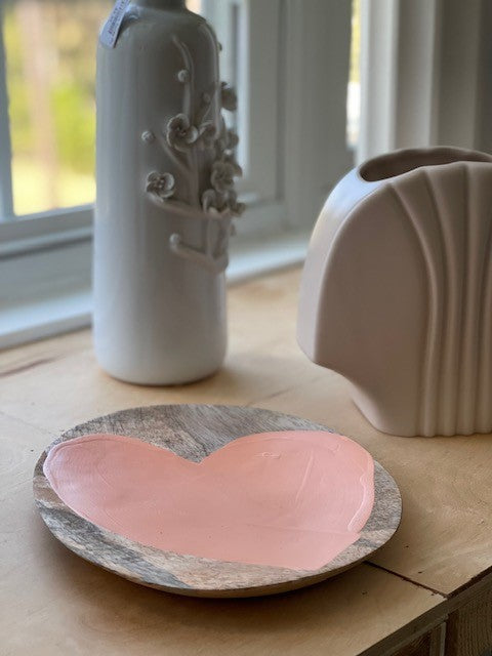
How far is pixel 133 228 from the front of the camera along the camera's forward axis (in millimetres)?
743

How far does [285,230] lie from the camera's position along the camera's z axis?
48.7 inches

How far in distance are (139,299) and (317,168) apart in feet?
1.78

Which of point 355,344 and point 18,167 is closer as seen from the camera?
point 355,344

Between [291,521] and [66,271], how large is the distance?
1.85 feet

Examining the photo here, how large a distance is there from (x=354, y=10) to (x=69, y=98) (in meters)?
0.38

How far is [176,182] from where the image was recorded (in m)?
0.73

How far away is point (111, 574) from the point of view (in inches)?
21.1

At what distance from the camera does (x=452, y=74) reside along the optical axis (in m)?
1.00

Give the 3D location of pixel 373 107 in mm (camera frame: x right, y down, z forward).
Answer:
(137, -238, 1043)

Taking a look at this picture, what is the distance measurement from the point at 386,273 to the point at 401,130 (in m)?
0.41

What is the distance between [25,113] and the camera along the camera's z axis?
3.48ft

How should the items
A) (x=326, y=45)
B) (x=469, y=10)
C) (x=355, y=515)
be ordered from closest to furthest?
(x=355, y=515), (x=469, y=10), (x=326, y=45)

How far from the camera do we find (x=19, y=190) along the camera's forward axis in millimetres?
1056

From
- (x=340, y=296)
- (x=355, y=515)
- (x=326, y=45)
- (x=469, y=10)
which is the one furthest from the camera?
(x=326, y=45)

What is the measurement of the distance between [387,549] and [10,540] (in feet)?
0.73

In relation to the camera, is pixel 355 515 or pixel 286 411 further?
pixel 286 411

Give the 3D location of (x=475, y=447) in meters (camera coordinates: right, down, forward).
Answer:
(0.16, 0.09, 0.70)

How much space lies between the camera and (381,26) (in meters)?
1.01

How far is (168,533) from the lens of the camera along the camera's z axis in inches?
22.0

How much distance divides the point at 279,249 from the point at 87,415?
0.48 metres

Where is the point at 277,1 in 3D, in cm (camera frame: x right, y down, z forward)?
(4, -39, 115)

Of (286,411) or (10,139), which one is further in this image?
(10,139)
